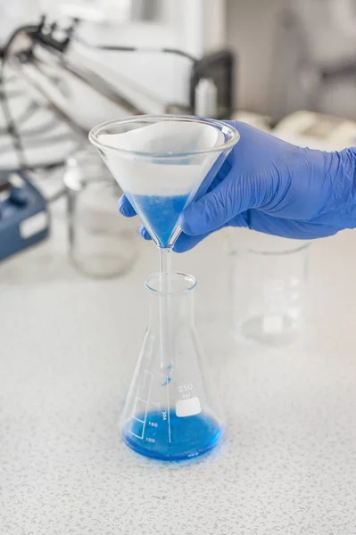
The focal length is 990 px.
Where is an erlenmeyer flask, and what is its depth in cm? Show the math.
Location: (170, 382)
Opposite edges: (170, 458), (174, 273)
Size in pixels = sqrt((174 - 170)^2 + (458 - 273)^2) = 185 px
Actual size: about 15.2 cm
Distance from the camera = focal length * actual size / size in pixels = 990 * 15.2 / 185 = 81.3 cm
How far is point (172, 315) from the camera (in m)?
0.808
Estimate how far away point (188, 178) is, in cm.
71.8
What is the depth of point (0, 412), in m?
0.873
